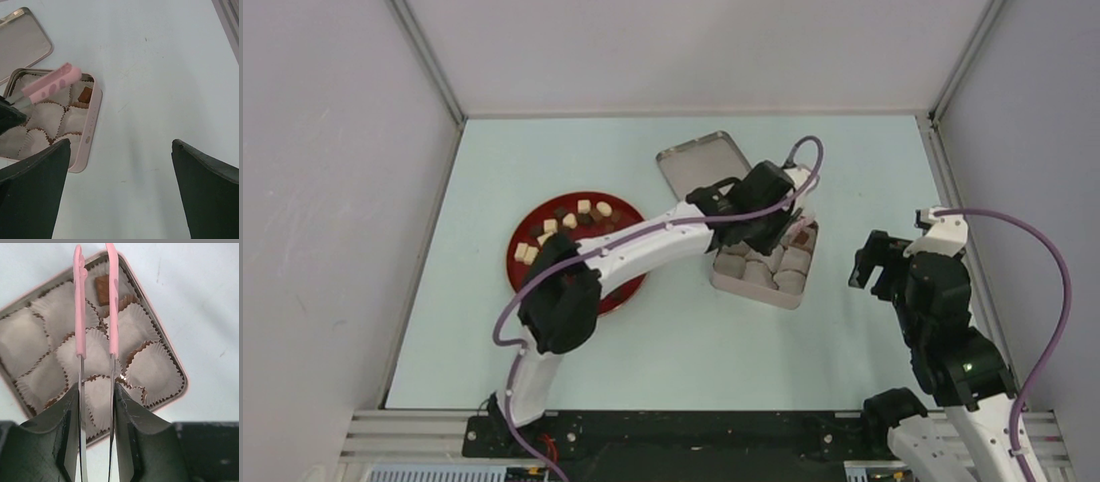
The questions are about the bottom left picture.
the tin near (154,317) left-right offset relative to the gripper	right 64 millimetres
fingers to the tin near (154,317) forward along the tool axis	97 millimetres
